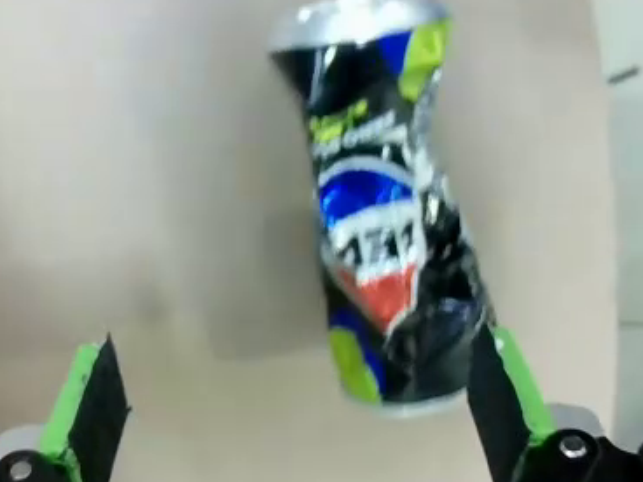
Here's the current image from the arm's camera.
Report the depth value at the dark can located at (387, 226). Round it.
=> 6 inches.
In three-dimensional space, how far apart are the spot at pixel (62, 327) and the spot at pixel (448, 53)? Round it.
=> 6 inches.
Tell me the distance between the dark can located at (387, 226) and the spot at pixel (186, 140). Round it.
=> 3 inches.
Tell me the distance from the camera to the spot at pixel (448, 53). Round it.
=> 8 inches.
